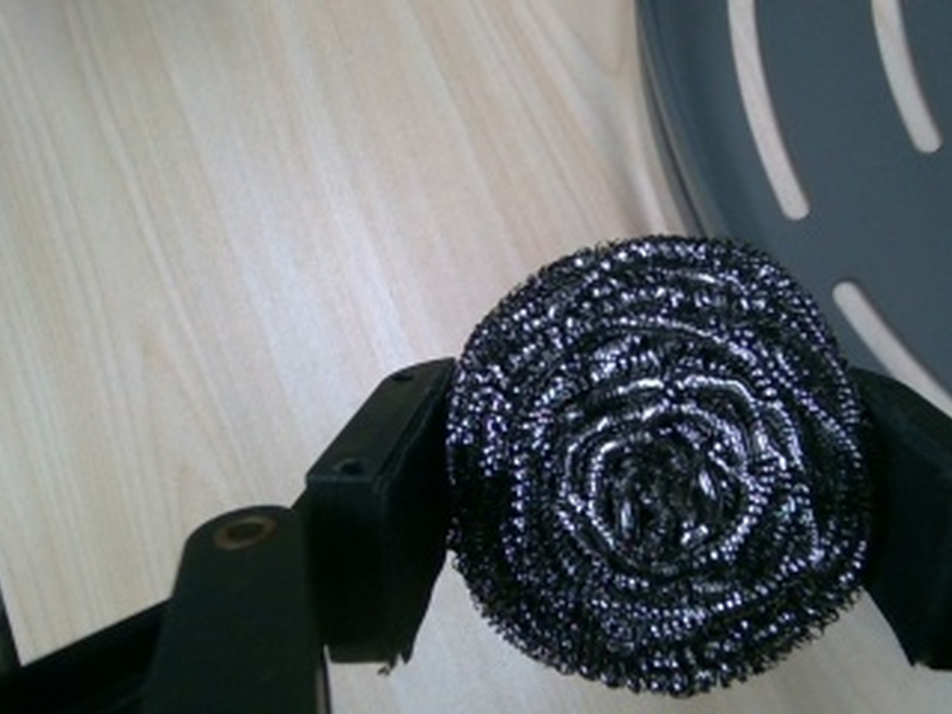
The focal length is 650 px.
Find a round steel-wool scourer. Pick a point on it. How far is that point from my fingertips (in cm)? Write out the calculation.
Where the fingertips would meet: at (624, 394), depth: about 11.2 cm
Round steel-wool scourer: at (655, 415), depth: about 6.4 cm
Ahead = object depth - fingertip depth = 6.4 - 11.2 = -4.8 cm
Right of the fingertips: about -0.1 cm
Down from the fingertips: about -0.1 cm
Distance = sqrt(ahead^2 + right^2 + down^2) = sqrt((-4.8)^2 + (-0.1)^2 + (-0.1)^2) = 4.8 cm
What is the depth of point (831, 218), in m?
0.18
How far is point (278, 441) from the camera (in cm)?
19.4
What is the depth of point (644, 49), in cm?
19.1
